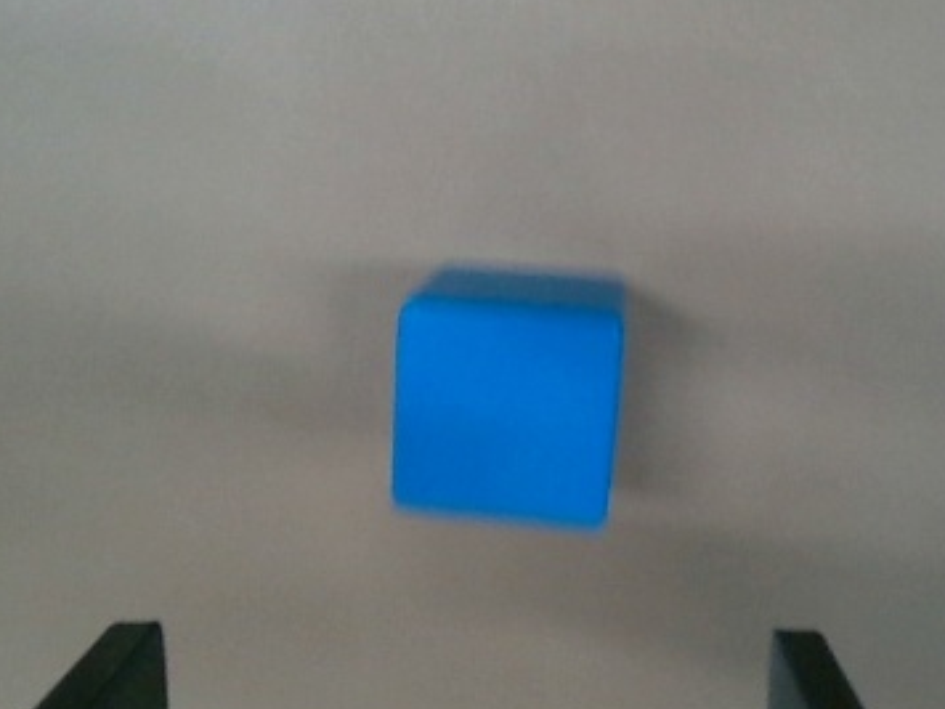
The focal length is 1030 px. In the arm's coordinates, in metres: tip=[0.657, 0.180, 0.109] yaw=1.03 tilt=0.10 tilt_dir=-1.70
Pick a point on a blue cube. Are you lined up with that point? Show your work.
Blue cube: at (505, 394)
Going straight down, the gripper lands at: (521, 500)
Offset right in the picture ≈ -0.003 m
Offset up in the picture ≈ 0.025 m
Picture right, in the arm's axes = (cos(yaw), sin(yaw)) = (cos(1.03), sin(1.03)) = (0.515, 0.857)
Picture up, in the arm's axes = (-sin(yaw), cos(yaw)) = (-0.857, 0.515)
Move = offset right × picture right + offset up × picture up = -0.003 × (0.515, 0.857) + 0.025 × (-0.857, 0.515) = (-0.023, 0.010) m
Target = tip + move = (0.657, 0.180) + (-0.023, 0.010) = (0.634, 0.190) m
Length of the move = √((-0.023)² + 0.010²) = 0.025 m
Lined up (within 0.02 m)? 0.025 ≥ 0.02, so no
